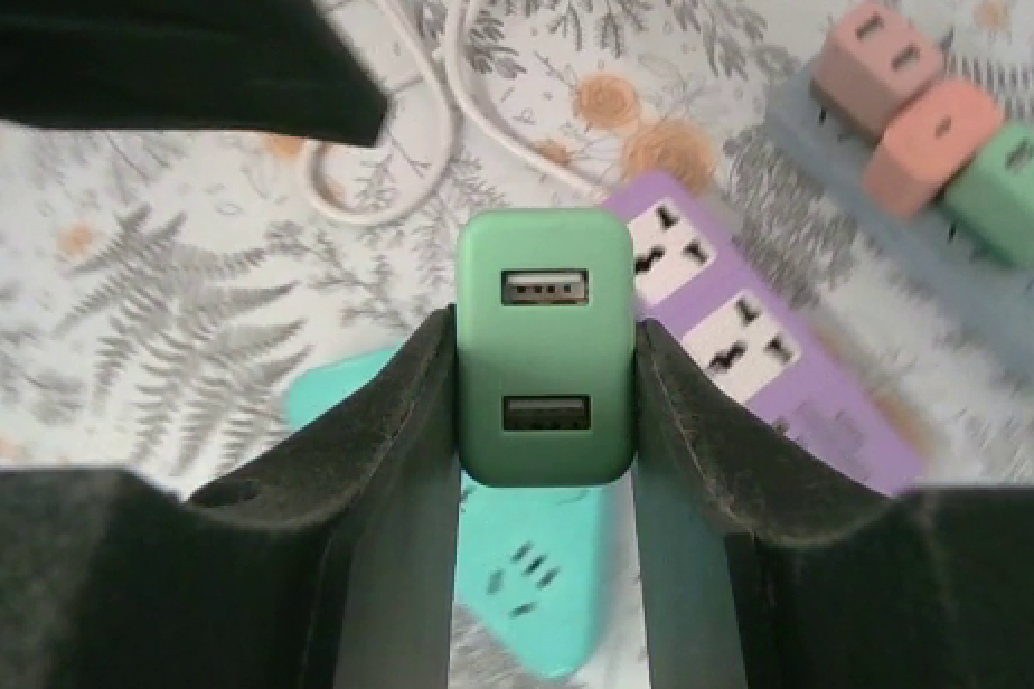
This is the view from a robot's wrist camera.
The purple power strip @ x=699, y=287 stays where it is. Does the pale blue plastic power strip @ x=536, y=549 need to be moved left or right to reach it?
right
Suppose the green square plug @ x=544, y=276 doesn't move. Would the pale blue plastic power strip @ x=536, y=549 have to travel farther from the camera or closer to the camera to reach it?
closer
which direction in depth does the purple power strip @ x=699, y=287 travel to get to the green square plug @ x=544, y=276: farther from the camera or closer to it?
closer
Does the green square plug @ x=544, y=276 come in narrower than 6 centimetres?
yes
